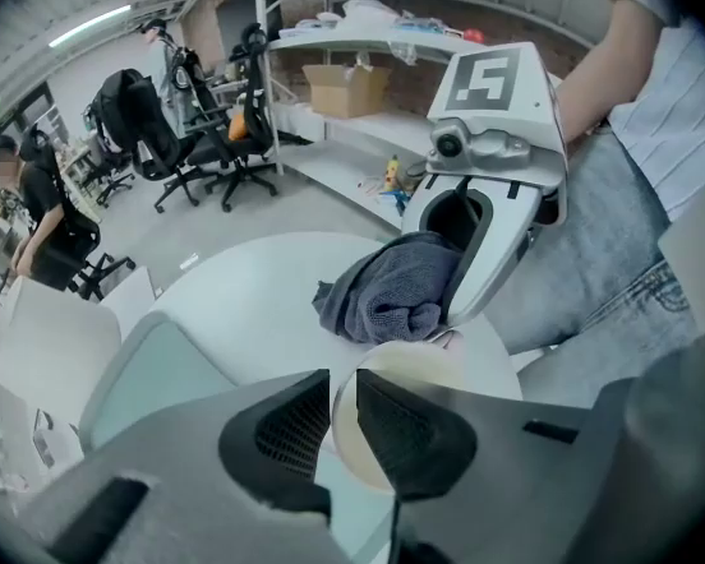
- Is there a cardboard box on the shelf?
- Yes, there is a cardboard box on the shelf.
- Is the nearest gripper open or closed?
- Nearly closed, slightly open
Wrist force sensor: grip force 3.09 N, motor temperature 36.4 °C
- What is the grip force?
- 3.09 N
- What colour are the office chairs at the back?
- The office chairs at the back are black.
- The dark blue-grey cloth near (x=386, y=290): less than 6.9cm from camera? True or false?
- False
